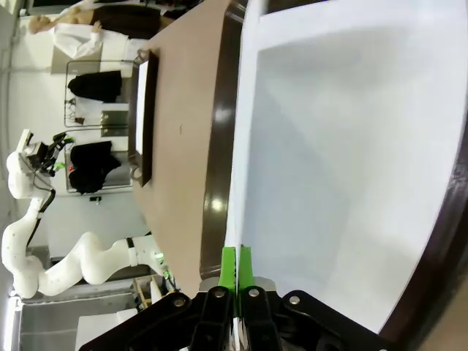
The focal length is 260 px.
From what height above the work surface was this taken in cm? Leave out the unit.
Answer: 15.8
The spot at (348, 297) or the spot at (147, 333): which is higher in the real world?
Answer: spot at (147, 333)
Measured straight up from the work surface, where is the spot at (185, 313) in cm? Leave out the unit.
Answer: 13.2
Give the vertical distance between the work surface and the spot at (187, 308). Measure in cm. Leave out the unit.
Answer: 13.1
